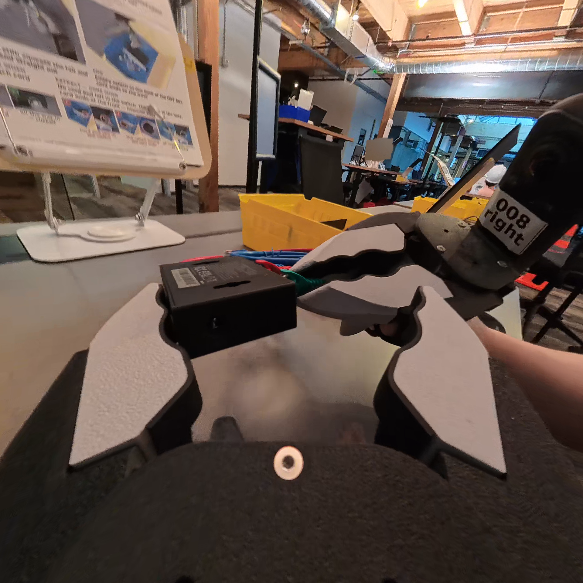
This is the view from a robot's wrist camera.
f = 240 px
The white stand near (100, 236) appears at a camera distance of 426 mm.
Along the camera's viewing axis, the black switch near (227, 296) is 98 mm out.
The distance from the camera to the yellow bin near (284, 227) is 433 mm.
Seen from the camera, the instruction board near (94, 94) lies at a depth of 332 mm.
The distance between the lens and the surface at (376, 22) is 4483 mm.
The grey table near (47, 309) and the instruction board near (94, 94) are 293 mm apart.
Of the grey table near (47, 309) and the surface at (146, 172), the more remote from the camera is the surface at (146, 172).
